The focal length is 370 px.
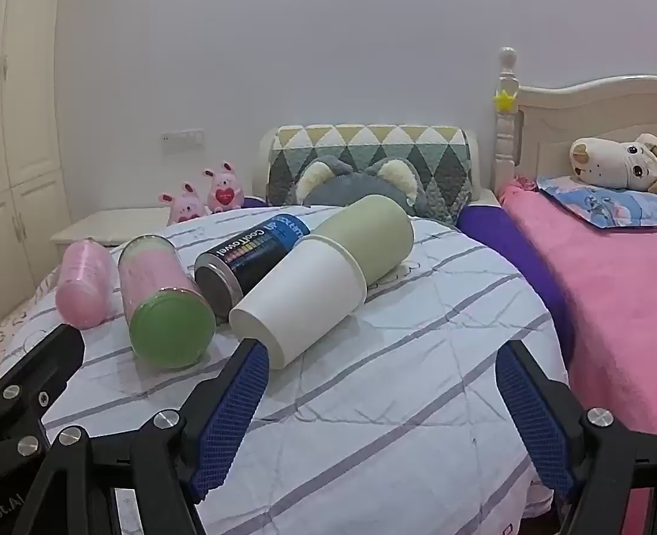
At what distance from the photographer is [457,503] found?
0.146 metres

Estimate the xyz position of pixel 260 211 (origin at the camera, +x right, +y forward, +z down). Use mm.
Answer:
(-112, 586, -89)

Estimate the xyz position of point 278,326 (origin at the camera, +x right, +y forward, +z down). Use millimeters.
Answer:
(-32, 229, 37)

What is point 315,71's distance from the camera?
120.1 centimetres

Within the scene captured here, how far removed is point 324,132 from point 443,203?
473mm

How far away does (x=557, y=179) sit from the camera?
1044mm

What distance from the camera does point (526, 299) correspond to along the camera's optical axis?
0.991ft

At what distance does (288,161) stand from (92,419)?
1076mm

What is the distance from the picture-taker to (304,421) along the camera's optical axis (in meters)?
0.204

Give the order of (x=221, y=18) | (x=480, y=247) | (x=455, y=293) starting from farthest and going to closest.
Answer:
1. (x=221, y=18)
2. (x=480, y=247)
3. (x=455, y=293)

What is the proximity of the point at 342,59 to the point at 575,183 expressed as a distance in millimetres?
906

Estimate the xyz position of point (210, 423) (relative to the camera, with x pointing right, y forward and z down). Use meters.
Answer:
(-0.029, 0.078, 0.036)

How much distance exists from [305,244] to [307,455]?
0.514 ft

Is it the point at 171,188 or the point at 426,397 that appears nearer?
the point at 426,397

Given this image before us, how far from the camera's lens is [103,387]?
0.227 metres

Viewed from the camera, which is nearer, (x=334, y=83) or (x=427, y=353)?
(x=427, y=353)

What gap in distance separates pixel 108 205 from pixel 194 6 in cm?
107.8

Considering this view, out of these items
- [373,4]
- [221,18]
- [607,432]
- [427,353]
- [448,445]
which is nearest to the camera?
[607,432]

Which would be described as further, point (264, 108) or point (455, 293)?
point (264, 108)

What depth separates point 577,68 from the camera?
0.959 m

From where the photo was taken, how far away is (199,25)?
1195 mm

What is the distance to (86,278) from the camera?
0.288 metres

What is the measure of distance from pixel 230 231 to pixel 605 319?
61.8 centimetres
